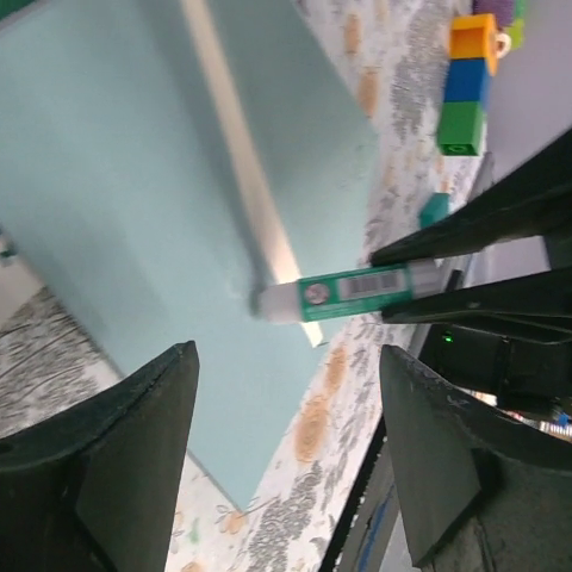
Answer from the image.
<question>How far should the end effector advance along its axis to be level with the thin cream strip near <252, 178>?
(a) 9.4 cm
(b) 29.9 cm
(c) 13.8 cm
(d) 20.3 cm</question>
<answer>(a)</answer>
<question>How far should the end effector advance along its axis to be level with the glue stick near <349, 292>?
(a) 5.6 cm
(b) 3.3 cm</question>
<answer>(a)</answer>
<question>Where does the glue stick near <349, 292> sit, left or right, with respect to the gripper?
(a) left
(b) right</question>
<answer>(b)</answer>
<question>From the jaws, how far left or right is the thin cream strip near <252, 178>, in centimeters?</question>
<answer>1.6 cm to the left</answer>
